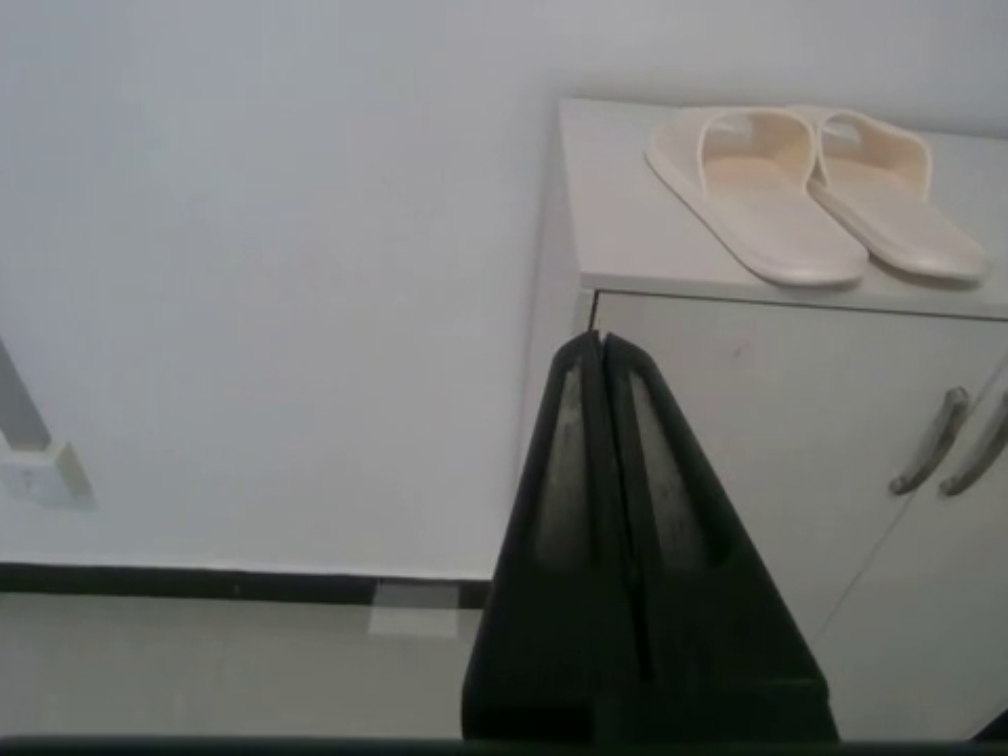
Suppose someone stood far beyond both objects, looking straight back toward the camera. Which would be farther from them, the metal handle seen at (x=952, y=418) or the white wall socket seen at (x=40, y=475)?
the metal handle
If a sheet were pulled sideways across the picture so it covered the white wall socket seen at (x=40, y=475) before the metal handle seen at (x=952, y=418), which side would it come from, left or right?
left
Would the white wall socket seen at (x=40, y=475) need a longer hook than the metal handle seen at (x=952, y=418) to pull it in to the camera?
yes
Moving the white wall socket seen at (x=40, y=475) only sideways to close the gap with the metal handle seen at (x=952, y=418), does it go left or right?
right
